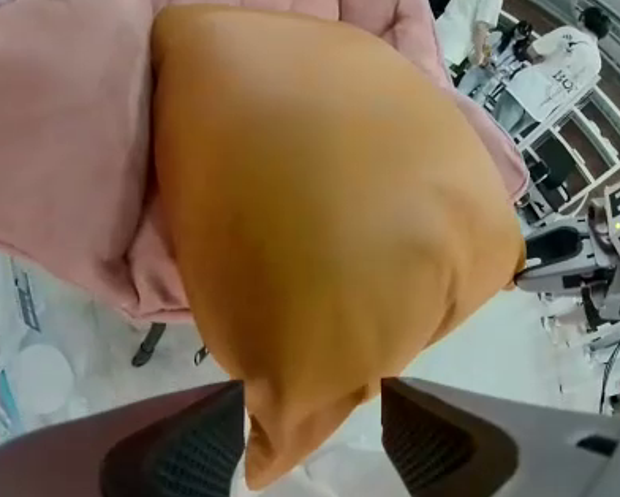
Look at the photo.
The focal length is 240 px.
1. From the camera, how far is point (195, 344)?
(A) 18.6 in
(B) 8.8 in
(A)
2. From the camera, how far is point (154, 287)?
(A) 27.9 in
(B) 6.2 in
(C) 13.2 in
(B)
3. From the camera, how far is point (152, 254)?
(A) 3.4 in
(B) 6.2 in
(B)
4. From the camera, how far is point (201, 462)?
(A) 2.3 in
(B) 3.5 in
(A)
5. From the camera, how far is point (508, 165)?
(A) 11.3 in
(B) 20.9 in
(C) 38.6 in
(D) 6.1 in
(A)
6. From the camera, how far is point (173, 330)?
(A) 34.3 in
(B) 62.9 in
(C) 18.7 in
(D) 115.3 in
(C)
